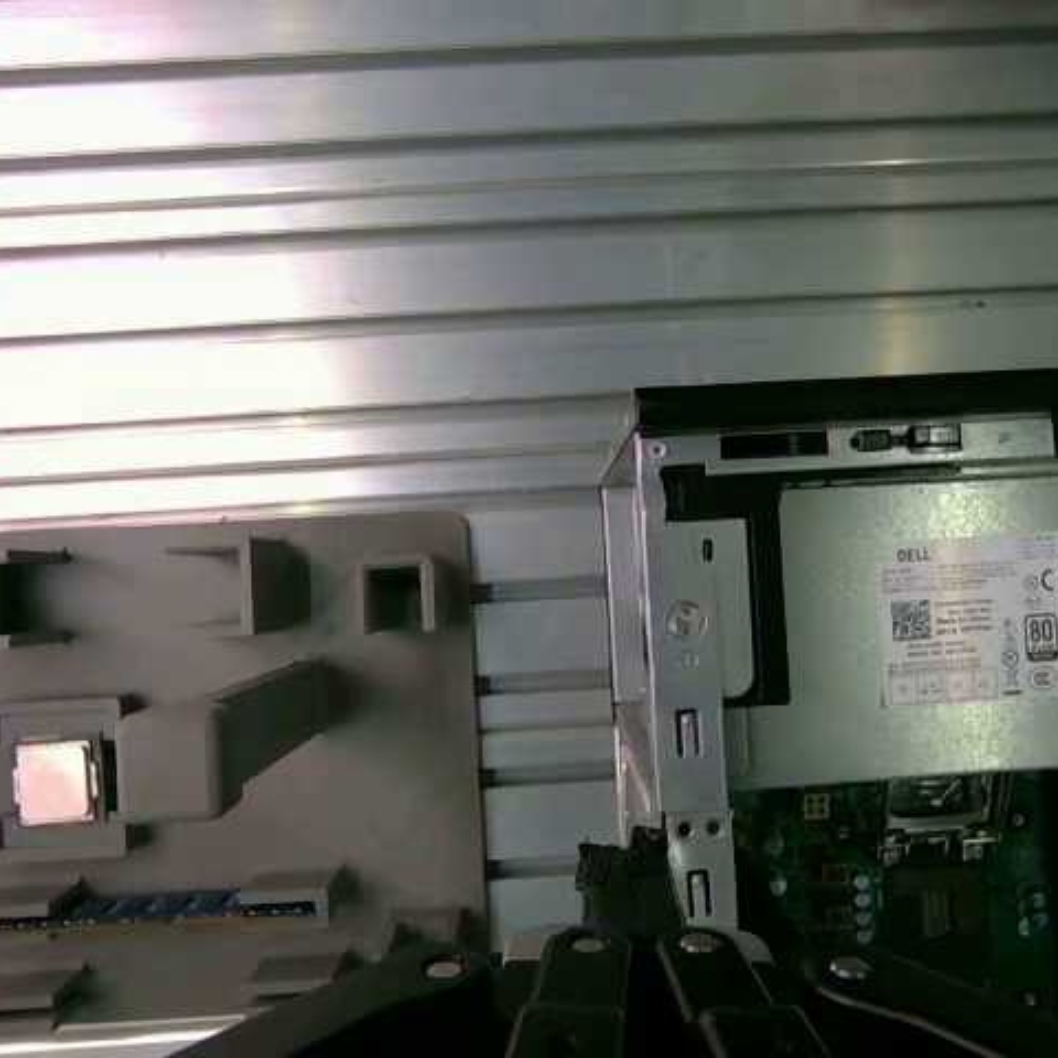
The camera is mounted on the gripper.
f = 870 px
[request] Camera distance of the cpu at (60, 783), in meters? Number only.
[reply] 0.354
[request] Let me know whether the cpu at (60, 783) exceeds 0.02 m in width. Answer yes or no.
[reply] yes
